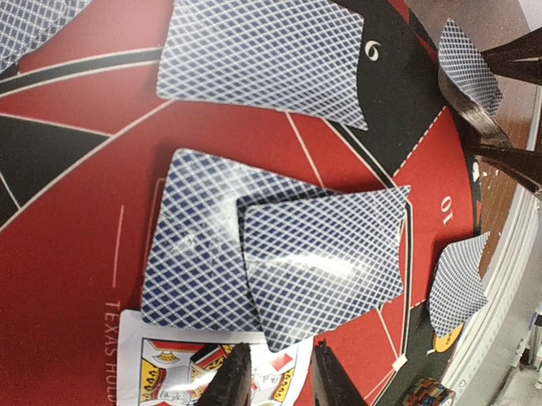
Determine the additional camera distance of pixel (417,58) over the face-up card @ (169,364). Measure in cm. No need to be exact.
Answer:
5 centimeters
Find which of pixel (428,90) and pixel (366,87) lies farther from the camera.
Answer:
Pixel (428,90)
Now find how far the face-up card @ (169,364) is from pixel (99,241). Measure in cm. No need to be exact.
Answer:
5 centimeters
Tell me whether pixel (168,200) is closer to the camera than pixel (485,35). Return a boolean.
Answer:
True
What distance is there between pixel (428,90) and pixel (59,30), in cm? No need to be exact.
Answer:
18 centimeters
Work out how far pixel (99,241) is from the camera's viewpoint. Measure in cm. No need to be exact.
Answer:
8 centimeters
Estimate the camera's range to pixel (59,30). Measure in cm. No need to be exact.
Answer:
6 centimeters
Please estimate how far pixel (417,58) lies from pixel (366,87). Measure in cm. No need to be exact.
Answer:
5 centimeters
